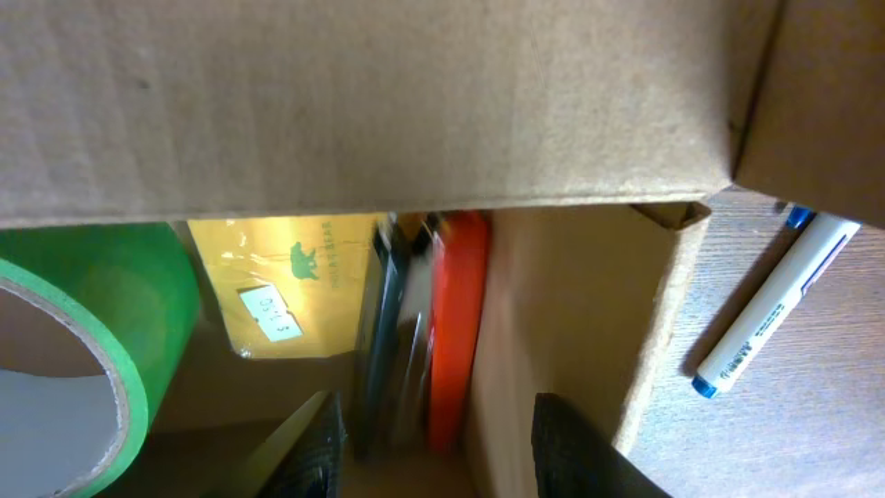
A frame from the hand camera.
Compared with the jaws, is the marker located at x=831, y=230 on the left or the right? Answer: right
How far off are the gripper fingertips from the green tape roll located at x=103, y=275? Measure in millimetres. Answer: 83 millimetres
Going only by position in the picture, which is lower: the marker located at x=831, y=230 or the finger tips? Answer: the finger tips
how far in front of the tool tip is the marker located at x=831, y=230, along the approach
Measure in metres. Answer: 0.101 metres
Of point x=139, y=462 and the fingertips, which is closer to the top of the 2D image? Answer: the fingertips
